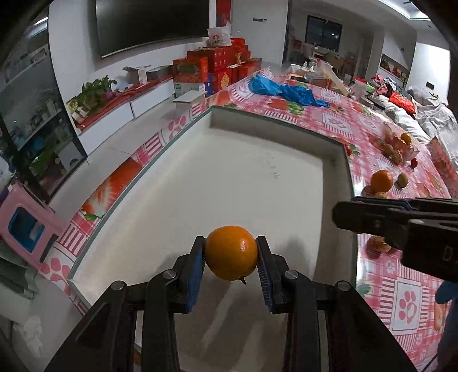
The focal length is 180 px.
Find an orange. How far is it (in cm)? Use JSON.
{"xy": [231, 248], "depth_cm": 9.6}
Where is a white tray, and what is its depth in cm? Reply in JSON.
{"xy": [272, 177], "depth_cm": 20.5}
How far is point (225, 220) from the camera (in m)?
0.168
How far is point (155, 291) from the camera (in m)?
0.062
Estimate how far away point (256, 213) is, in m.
0.174
